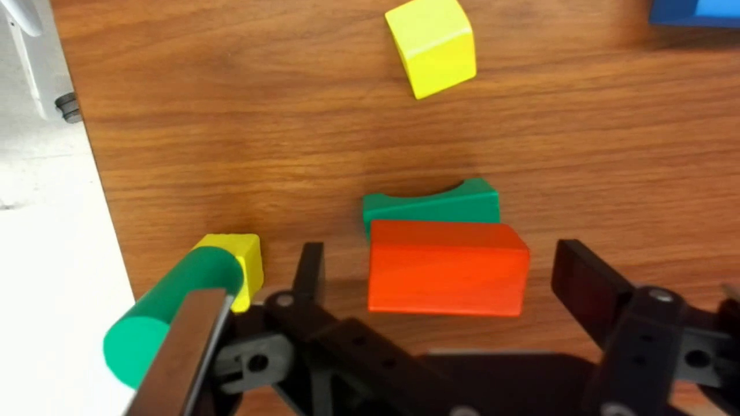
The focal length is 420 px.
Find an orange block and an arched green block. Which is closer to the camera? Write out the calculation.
Orange block: at (446, 282), depth ~ 16.1 cm
Arched green block: at (433, 208), depth ~ 18.6 cm
Comparison: 16.1 < 18.6
Closer to the camera: orange block
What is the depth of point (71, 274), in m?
1.100
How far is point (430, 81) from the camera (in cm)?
18.8
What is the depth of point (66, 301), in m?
1.124
